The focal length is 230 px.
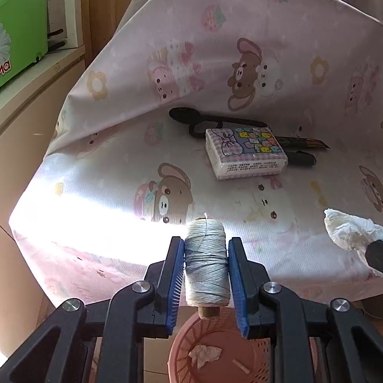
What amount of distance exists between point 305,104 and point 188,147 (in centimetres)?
16.4

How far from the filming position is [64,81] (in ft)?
1.42

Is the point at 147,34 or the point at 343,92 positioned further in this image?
the point at 343,92

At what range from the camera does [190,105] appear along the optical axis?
263 millimetres

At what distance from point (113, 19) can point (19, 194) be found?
0.55 m

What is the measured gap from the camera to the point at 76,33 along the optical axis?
0.41 metres

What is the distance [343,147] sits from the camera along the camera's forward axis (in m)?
0.29

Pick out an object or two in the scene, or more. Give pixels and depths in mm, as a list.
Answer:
- patterned pocket tissue pack (245, 153): 210 mm
- black plastic spoon (201, 117): 266 mm
- smaller crumpled white tissue scrap (204, 353): 445 mm

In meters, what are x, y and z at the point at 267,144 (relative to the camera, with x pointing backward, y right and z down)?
(-0.222, 0.076, -0.048)

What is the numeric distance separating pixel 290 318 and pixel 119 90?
25.8 cm

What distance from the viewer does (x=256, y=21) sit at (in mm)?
195

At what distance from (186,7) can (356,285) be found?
1.080ft

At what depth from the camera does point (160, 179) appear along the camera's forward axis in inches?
8.66

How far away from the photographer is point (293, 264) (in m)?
0.17

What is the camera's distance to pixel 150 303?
0.08 m

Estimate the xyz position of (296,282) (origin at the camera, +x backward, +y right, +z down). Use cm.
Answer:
(-16.6, 8.5, 7.5)

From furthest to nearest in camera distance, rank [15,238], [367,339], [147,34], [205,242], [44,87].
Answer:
[44,87], [147,34], [15,238], [205,242], [367,339]

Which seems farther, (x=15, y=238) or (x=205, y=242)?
(x=15, y=238)
